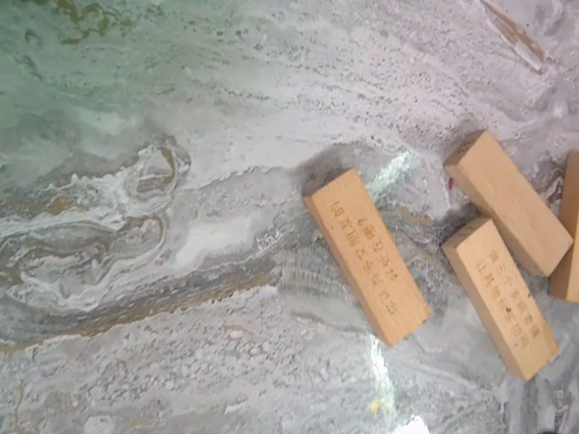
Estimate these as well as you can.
(1) Check whether the width of the wooden block at (x=479, y=254) is under 5 cm.
Solution: Yes
(2) Tell me how long the wooden block at (x=479, y=254) is, end to end. (Unit: centimeters) Number only.
Solution: 7.9
